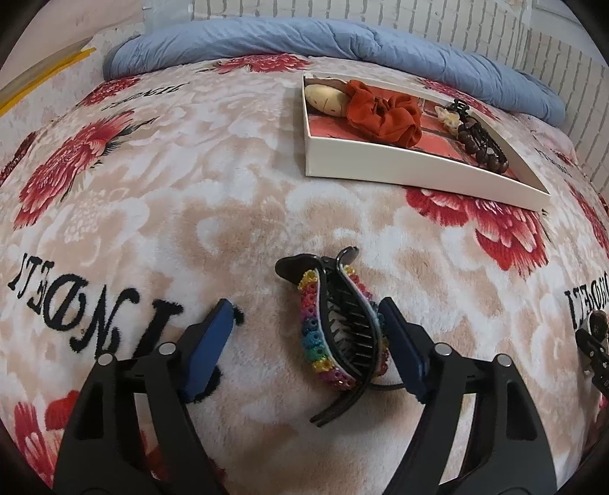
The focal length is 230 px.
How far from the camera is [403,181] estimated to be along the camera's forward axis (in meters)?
0.181

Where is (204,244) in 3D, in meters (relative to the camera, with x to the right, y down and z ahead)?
(-0.061, 0.001, 0.136)

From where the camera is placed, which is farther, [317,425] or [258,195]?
[258,195]

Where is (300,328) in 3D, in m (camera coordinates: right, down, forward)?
(-0.002, 0.043, 0.112)

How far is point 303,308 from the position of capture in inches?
4.10

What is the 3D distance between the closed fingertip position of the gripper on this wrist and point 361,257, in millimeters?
45

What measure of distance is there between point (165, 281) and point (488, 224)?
26.5 centimetres

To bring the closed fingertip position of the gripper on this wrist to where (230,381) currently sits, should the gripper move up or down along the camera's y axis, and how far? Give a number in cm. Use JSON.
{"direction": "down", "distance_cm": 3.0}

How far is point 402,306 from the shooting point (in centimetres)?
12.4

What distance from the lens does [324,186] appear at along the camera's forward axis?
17.7 centimetres

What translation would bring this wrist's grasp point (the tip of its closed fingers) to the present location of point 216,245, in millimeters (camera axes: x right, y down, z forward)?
(-54, -33, 6)

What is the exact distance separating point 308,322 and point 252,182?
11.4 cm

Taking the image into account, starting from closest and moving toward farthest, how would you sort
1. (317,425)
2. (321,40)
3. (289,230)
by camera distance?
(317,425), (289,230), (321,40)

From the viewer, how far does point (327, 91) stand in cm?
22.1

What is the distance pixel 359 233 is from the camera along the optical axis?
153 mm

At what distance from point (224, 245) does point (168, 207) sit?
6.1 centimetres

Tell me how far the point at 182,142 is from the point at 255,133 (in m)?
0.079

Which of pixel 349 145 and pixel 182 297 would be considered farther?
pixel 349 145

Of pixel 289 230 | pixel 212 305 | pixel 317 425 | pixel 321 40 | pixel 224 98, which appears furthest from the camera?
pixel 321 40

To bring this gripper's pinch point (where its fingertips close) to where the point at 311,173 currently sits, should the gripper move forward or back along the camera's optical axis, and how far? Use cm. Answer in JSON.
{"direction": "forward", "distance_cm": 4.6}

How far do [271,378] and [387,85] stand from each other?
41.3 cm

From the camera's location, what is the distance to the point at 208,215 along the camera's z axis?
0.491 feet

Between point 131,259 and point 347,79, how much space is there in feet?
1.216

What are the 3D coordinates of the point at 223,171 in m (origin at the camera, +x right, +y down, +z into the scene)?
(-0.065, -0.057, 0.177)

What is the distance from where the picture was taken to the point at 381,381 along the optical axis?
9.7cm

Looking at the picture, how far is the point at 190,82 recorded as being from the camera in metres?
0.372

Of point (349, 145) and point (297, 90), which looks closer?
point (349, 145)
